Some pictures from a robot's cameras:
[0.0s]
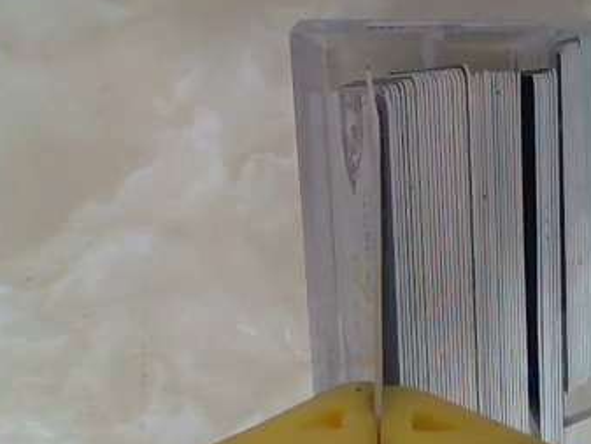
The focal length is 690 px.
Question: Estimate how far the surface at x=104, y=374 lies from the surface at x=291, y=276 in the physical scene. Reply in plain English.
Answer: The distance of the surface at x=291, y=276 from the surface at x=104, y=374 is about 57 mm.

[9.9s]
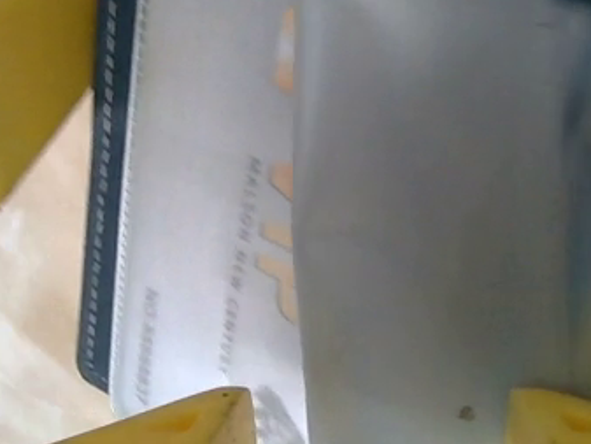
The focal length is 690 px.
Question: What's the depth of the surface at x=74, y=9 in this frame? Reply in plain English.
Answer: The distance between the camera and the surface at x=74, y=9 comes out to 110 mm.

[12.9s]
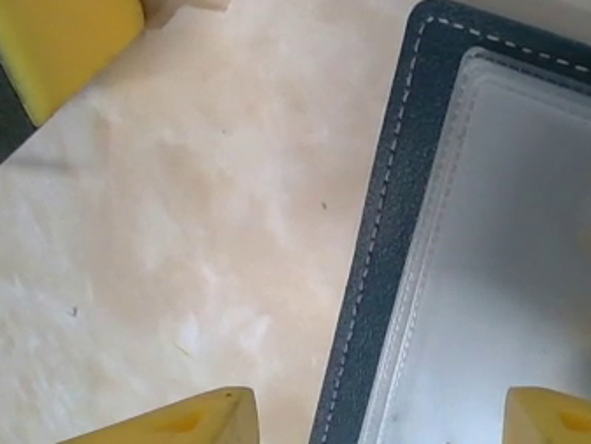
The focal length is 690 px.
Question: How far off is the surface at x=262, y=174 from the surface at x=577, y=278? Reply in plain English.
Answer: The surface at x=577, y=278 and the surface at x=262, y=174 are 81 mm apart.

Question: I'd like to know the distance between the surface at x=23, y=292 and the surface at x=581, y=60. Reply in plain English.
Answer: The 3D distance between the surface at x=23, y=292 and the surface at x=581, y=60 comes to 237 mm.

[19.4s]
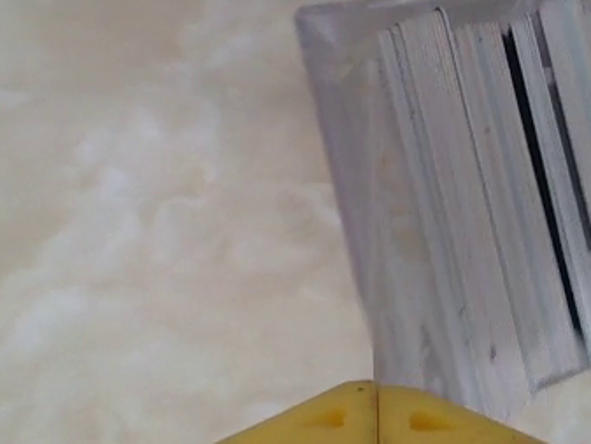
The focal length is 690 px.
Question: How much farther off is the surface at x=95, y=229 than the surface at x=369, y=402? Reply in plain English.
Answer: The distance from the camera to the surface at x=95, y=229 exceeds that to the surface at x=369, y=402 by 128 mm.

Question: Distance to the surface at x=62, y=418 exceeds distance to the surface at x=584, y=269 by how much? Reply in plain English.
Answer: Seen from the camera, the surface at x=62, y=418 lies further off than the surface at x=584, y=269 by about 43 mm.

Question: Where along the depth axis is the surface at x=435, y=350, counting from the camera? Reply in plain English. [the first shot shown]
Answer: From the lens, the surface at x=435, y=350 is about 129 mm away.

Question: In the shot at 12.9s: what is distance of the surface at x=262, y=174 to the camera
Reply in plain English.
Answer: The surface at x=262, y=174 sits 159 mm from the camera.

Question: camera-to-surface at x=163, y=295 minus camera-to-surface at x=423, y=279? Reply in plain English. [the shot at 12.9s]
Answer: The surface at x=163, y=295 is more remote from the camera than the surface at x=423, y=279 by 84 mm.

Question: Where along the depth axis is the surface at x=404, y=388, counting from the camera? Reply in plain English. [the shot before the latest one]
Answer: The surface at x=404, y=388 is at a depth of 127 mm.

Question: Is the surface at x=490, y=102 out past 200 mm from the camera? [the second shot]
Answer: no

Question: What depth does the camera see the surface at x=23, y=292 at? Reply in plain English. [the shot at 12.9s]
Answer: From where the picture was taken, the surface at x=23, y=292 is about 277 mm away.

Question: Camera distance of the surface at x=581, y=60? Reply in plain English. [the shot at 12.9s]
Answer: The surface at x=581, y=60 has a depth from the camera of 95 mm.

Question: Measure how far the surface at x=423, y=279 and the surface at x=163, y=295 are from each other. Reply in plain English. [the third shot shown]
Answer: The distance of the surface at x=423, y=279 from the surface at x=163, y=295 is about 103 mm.

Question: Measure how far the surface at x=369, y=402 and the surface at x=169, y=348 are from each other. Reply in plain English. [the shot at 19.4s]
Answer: The direct distance between the surface at x=369, y=402 and the surface at x=169, y=348 works out to 138 mm.

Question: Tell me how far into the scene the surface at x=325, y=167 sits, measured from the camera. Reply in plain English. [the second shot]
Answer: The distance between the lens and the surface at x=325, y=167 is 87 mm.

